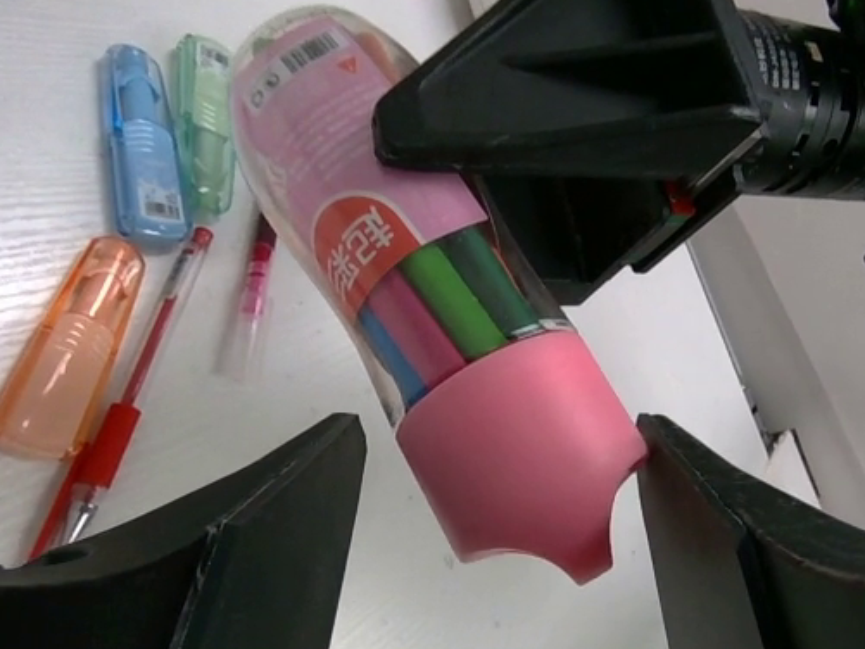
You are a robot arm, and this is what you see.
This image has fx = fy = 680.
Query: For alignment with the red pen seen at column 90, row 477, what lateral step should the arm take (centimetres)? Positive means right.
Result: -13.8
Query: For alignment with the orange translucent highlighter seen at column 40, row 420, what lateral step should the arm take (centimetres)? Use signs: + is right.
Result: -14.7
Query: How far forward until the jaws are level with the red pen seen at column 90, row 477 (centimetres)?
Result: 2.7
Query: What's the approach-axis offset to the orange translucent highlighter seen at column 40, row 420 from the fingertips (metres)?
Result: 0.036
